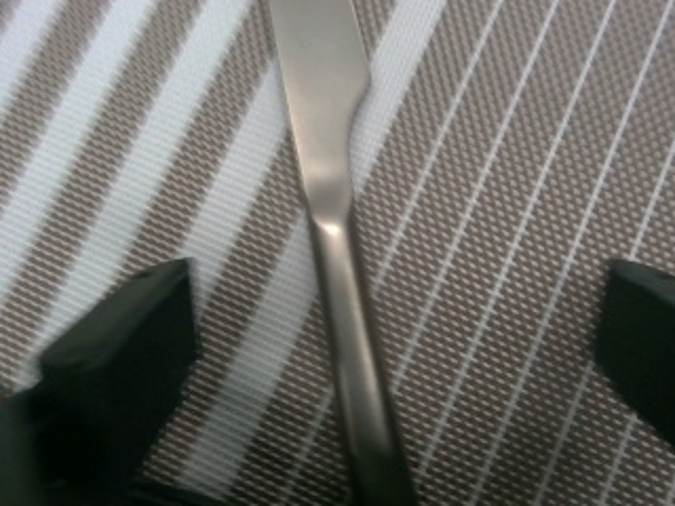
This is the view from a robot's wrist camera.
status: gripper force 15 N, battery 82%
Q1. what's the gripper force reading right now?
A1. 15 N

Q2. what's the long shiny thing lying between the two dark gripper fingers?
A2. It's a table knife.

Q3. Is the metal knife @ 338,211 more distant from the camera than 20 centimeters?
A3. No

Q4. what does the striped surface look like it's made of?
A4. It looks like a woven fabric or woven plastic, like a placemat.

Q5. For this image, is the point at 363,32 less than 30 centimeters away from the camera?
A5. Yes

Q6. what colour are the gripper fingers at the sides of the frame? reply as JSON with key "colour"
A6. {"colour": "black"}

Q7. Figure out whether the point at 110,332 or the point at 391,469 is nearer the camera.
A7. point at 110,332

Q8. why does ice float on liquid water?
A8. Ice is less dense than liquid water because water expands when it freezes.

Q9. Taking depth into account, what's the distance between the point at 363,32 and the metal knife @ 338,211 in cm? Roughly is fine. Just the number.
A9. 5

